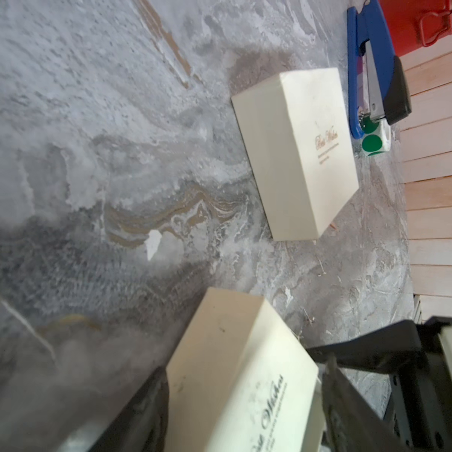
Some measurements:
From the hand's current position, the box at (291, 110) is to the right.
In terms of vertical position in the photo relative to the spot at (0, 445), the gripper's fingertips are further up.
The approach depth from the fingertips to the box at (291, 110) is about 9 centimeters.
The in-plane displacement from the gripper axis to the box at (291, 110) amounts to 3 centimeters right and 8 centimeters up.
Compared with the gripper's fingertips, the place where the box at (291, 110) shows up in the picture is higher.
